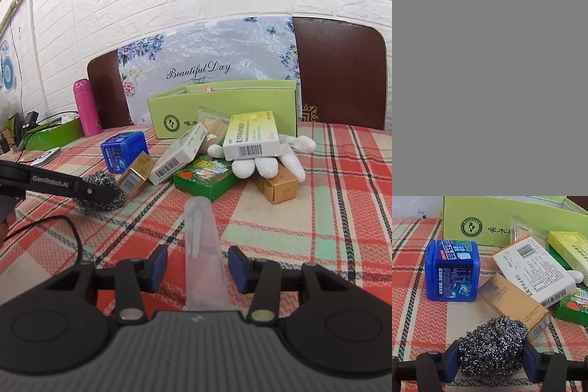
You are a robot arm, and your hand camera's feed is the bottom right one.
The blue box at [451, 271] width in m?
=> 0.056 metres
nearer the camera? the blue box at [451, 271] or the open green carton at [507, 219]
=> The blue box
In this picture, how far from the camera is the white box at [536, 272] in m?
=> 0.224 metres
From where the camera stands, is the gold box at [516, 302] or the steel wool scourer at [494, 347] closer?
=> The steel wool scourer
